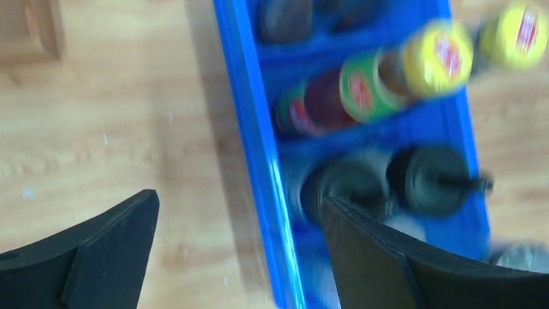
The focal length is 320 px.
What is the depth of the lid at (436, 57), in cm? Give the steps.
True size ≈ 3.4 cm
Edge pixels: (402, 64), (473, 50)
Size in pixels = √((473 - 402)² + (64 - 50)²) = 72 px
Distance = focal length × true size / size in pixels = 320 × 3.4 / 72 = 15.1 cm
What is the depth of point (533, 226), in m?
0.411
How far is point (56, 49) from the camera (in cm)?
28.9
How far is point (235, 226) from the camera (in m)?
0.328
